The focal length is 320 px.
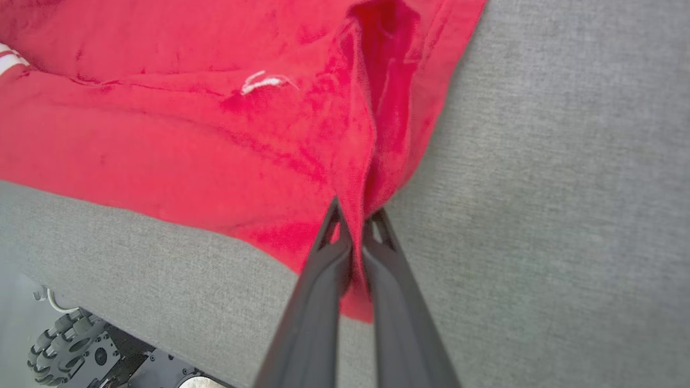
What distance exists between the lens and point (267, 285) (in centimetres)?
16.9

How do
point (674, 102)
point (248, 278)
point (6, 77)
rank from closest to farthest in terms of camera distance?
point (674, 102) → point (248, 278) → point (6, 77)

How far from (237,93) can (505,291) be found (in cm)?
16.3

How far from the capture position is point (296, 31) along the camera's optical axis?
0.557 ft

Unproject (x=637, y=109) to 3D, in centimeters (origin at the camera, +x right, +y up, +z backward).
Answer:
(12.3, 3.5, -12.4)

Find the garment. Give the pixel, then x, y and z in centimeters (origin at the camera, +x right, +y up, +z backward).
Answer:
[148, 175], at (-11.5, 1.1, -18.3)

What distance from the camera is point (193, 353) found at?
7.24 inches

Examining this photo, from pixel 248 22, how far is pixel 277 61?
3.7 cm

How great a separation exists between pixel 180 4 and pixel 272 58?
83 mm

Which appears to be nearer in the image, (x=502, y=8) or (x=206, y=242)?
(x=502, y=8)

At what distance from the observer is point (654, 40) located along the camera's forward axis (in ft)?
0.404

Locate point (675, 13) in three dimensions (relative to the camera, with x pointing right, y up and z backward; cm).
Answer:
(14.3, 7.8, -12.2)

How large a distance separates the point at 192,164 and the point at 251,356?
11.0cm

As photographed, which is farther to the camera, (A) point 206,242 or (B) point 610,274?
(A) point 206,242

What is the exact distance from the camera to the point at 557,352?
13.1cm

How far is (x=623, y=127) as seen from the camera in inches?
4.91

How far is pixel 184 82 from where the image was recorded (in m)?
0.182

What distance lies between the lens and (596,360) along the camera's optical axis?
12.6cm
